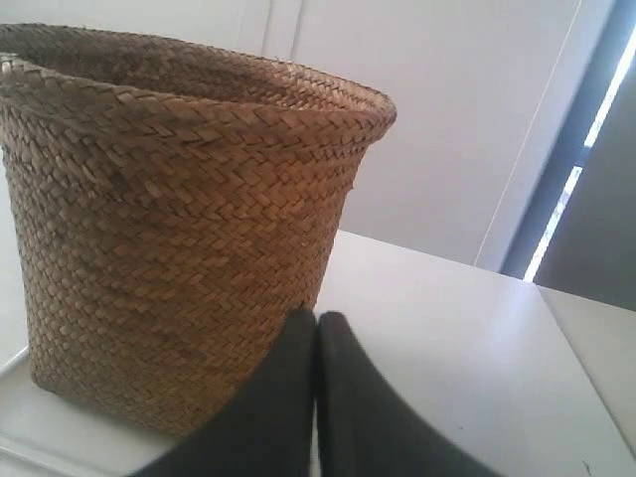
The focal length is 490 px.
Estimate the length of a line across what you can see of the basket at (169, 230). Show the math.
Real size: about 30.8 cm
Edges: (129, 419), (203, 46)
Size in the image = sqrt((203 - 129)^2 + (419 - 46)^2) = 380 px
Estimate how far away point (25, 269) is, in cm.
31.2
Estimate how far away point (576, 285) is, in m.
0.985
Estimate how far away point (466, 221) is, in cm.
102.5
